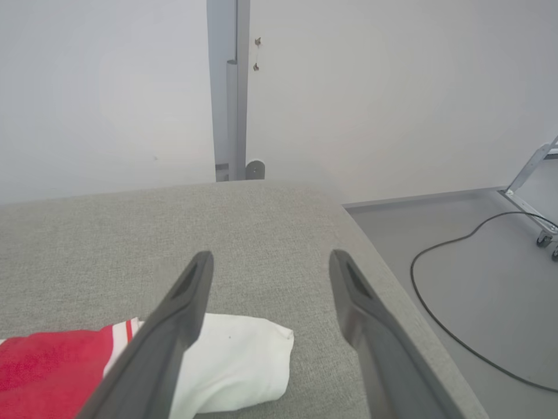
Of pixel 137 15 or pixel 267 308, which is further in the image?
pixel 137 15

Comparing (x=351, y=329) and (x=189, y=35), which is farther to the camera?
(x=189, y=35)

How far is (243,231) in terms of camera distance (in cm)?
31.0

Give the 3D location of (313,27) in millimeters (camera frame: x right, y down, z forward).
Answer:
(56, -300, 469)

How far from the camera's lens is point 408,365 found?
6.4 cm

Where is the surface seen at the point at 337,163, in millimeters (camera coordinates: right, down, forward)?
(138, -108, 679)

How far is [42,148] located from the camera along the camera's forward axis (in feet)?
1.379

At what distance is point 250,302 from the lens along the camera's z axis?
0.816ft

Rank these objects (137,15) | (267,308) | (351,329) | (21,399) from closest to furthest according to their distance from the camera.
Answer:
(351,329) < (21,399) < (267,308) < (137,15)

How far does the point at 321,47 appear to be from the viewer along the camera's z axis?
0.495 meters

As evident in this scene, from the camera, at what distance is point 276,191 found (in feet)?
1.231

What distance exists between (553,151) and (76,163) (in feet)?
5.649

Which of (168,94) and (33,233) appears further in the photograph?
(168,94)

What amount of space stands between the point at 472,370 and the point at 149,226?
0.729 metres

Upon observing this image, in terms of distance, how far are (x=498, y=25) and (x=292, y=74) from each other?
1.466 feet

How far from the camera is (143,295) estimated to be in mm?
237

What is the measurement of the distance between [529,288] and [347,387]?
87.1 centimetres

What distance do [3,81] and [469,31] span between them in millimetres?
799

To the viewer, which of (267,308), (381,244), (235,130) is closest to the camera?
(267,308)

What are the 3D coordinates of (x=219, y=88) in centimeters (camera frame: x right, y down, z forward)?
(-10.2, -20.8, 48.4)

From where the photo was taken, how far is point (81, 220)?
291mm

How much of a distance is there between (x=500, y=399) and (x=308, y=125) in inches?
27.15

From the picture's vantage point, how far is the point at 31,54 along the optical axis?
0.342 m
